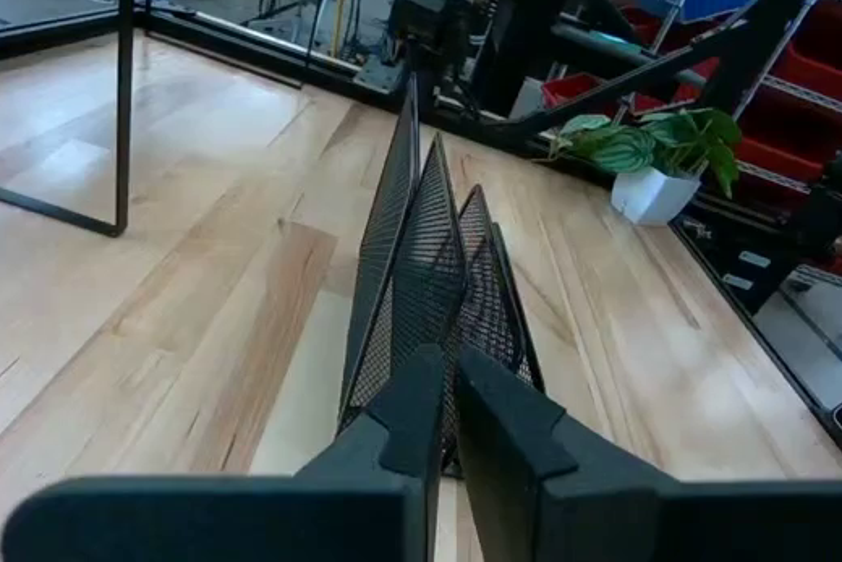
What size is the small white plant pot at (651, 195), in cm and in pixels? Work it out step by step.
True size ≈ 8.9 cm
Edge pixels: (615, 187), (683, 206)
Size in the image = √((683 − 615)² + (206 − 187)²) = 71 px
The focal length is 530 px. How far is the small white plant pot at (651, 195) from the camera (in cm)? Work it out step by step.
Distance from the camera = focal length × true size ÷ size in the image = 530 × 8.9 ÷ 71 = 66.4 cm
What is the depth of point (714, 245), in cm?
86.6
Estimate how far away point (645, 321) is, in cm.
46.3
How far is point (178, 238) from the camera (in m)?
0.32
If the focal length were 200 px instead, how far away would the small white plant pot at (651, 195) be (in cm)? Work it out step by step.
Distance from the camera = focal length × true size ÷ size in the image = 200 × 8.9 ÷ 71 = 25.1 cm
